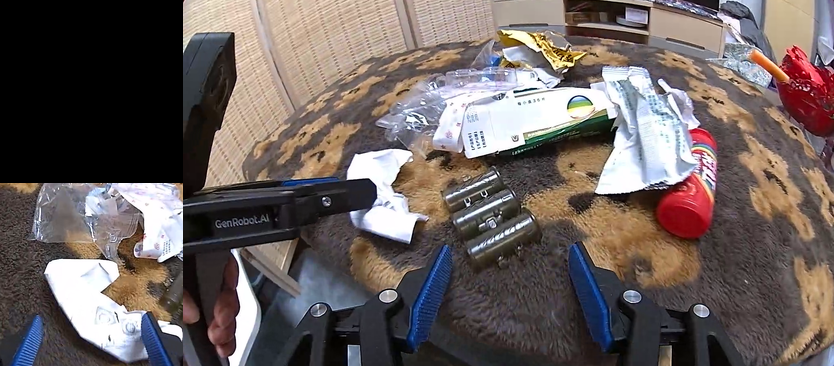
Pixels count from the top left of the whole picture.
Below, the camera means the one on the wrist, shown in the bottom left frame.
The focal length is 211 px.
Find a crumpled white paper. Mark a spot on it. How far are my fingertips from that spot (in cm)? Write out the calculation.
Where the fingertips would meet: at (93, 318), depth ≈ 13.1 cm
Crumpled white paper: at (93, 303), depth ≈ 13.0 cm
Forward = object depth - fingertip depth = 13.0 - 13.1 = -0.1 cm
Right of the fingertips ≈ 0.0 cm
Down from the fingertips ≈ -1.0 cm
Straight-line distance = √(forward² + right² + down²) = √((-0.1)² + 0.0² + (-1.0)²) = 1.0 cm
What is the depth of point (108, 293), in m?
0.160
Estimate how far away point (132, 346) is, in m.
0.122
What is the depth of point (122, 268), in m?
0.177
